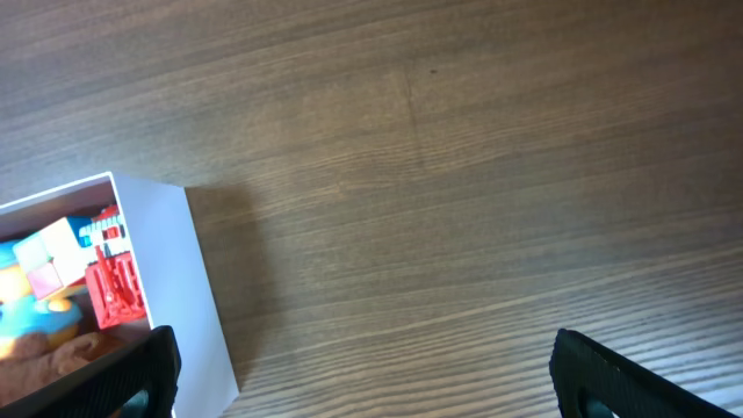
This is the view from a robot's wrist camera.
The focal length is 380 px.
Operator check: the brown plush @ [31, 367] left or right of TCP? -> Left.
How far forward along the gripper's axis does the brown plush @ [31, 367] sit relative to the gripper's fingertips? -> About 12.9 cm.
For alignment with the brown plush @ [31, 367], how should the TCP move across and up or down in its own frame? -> 25.0 cm to the left, 15.1 cm down.
